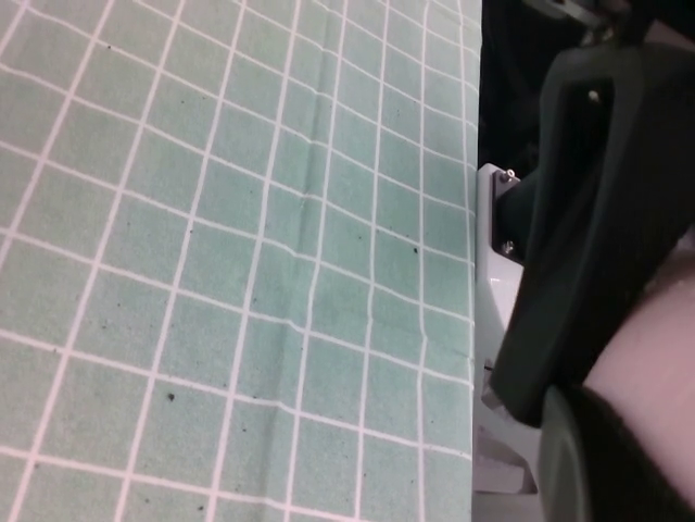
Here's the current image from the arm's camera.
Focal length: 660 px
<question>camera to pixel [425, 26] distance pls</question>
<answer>58.1 cm</answer>
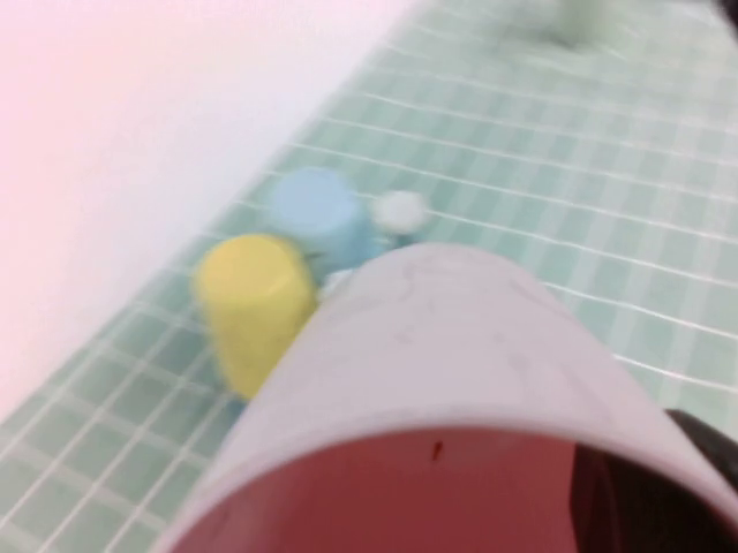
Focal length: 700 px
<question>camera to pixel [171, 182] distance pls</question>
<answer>52.2 cm</answer>
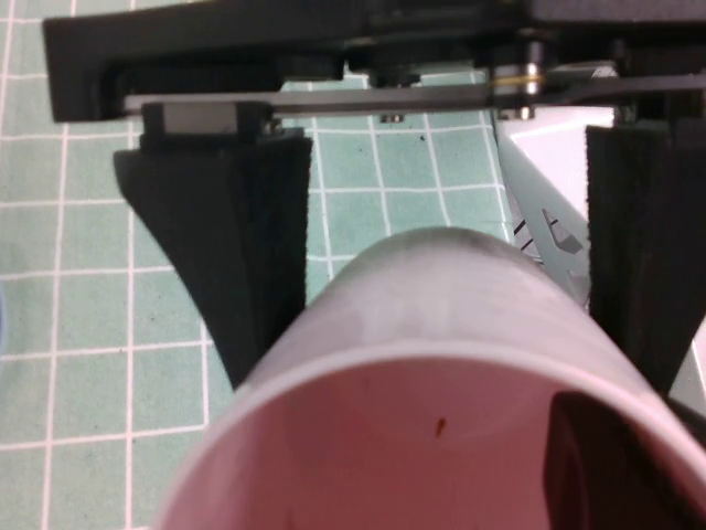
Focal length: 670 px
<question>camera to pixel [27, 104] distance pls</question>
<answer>43.1 cm</answer>
